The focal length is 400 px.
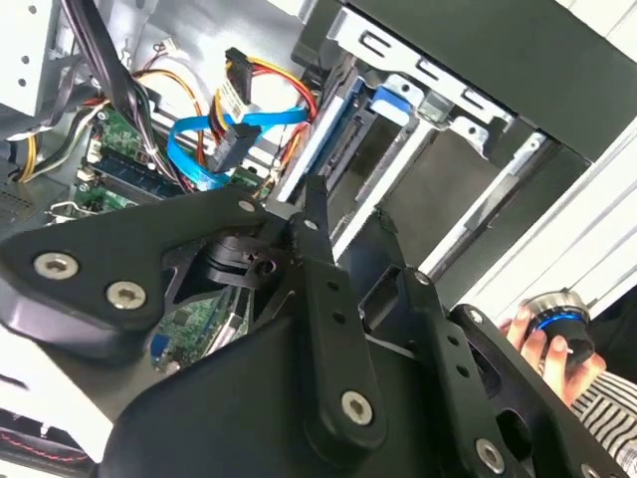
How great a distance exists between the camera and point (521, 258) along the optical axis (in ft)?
1.309

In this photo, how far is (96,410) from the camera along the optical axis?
0.058m

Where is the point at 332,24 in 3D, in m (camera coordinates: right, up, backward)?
(0.006, 0.078, -0.143)

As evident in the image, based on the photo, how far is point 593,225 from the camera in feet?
1.238

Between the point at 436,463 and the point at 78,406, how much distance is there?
5.9 cm

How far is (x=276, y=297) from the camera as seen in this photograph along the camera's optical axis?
0.338ft

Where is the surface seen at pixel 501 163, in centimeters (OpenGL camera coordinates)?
(7.9, 3.1, -16.9)

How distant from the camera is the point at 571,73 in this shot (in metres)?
0.146

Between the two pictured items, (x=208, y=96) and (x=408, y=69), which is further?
(x=208, y=96)

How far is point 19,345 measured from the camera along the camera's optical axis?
0.200 ft

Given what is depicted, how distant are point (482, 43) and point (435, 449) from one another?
0.443ft

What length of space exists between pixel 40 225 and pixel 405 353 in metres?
0.349

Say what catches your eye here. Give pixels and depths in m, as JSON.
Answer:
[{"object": "black plug", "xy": [236, 61], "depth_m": 0.186}]

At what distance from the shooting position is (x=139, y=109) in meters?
0.244

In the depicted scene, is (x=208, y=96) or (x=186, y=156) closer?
(x=186, y=156)

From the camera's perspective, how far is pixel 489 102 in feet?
0.511

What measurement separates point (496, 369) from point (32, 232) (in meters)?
0.110

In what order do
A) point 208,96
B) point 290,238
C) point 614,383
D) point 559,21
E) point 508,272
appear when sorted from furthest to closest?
point 614,383 > point 508,272 > point 208,96 > point 559,21 > point 290,238
